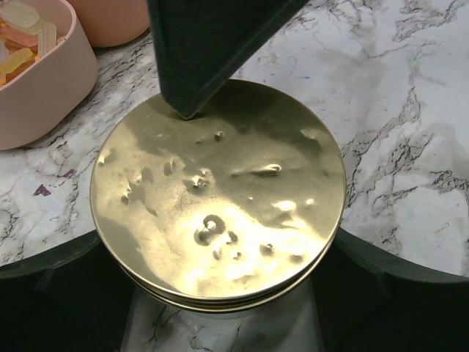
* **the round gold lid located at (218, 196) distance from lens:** 87 mm.
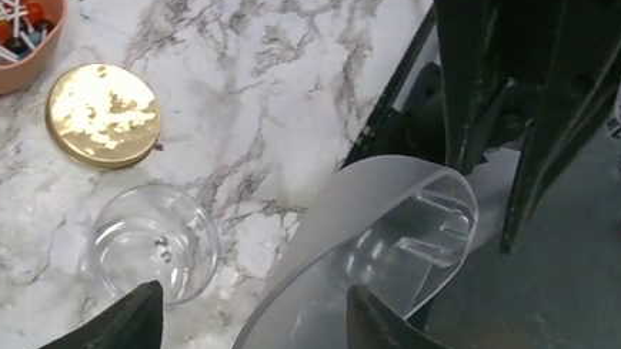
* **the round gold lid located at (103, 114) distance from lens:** 418 mm.
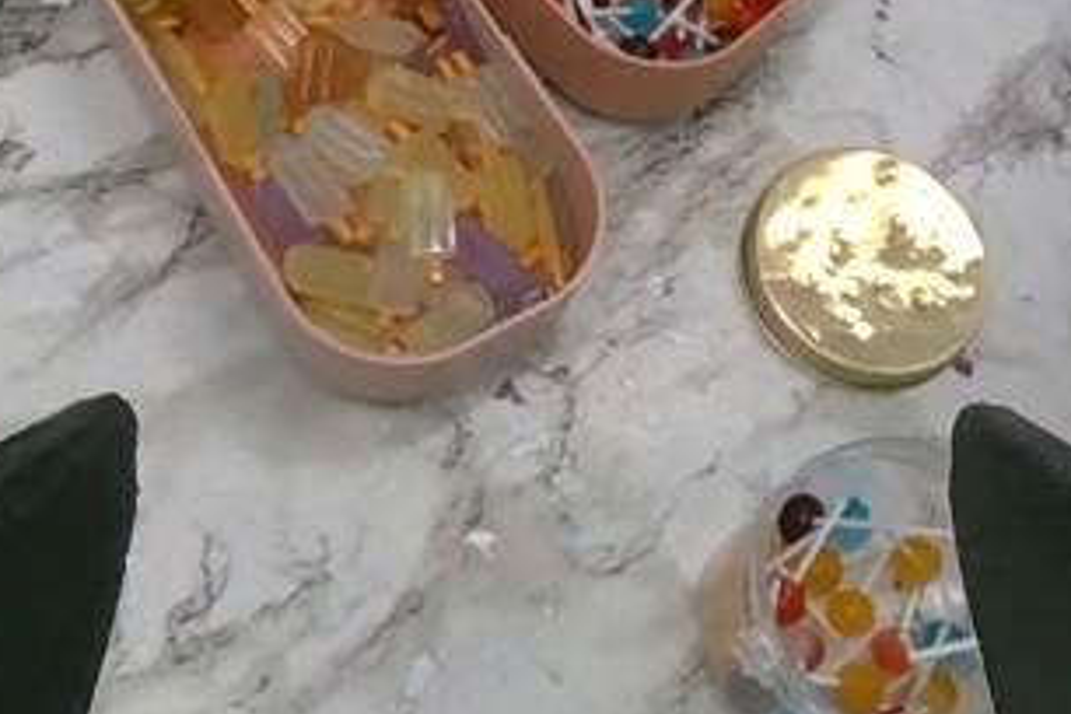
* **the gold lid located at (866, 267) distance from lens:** 453 mm.
